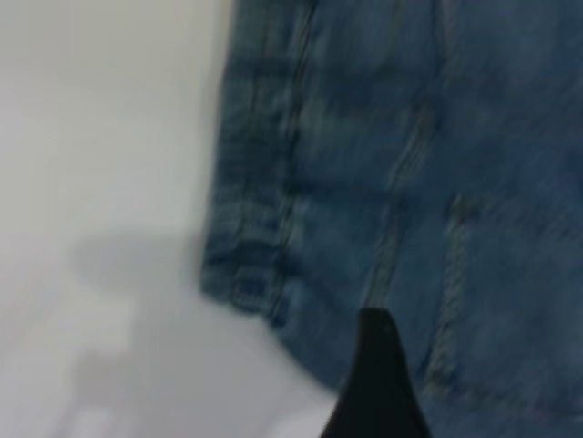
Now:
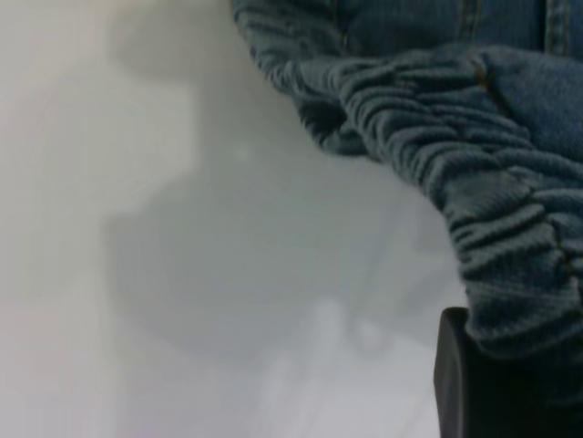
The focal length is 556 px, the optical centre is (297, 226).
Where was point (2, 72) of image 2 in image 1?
out of view
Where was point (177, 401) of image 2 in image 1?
[150, 243]
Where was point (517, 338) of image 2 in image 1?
on the gripper
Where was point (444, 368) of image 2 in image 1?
on the gripper
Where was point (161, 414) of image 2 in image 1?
[135, 254]
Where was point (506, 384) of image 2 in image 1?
on the gripper
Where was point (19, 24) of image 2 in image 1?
out of view
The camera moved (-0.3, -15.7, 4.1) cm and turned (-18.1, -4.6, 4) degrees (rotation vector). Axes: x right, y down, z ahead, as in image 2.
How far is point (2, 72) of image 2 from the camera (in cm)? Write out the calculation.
Same point in image 1: out of view, so can't triangulate
Depth ≈ 21.1 cm
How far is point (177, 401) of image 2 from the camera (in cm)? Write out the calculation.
Same point in image 1: (150, 243)
Lens distortion: small
Corrected for the turn = (150, 243) rotated by (18.1, 4.6, -4) degrees = (188, 73)
Parallax in y = 73 - 401 = -328 px
Pixels from centre = 73 - 226 = -153 px
Depth = (focal length · move down - pixels from centre · move ahead) / parallax = (556 · (-15.7) - (-153) · 4.1) / (-328) = (-8729.2 - (-627.3)) / (-328) = -8101.9 / (-328) = 24.7 cm
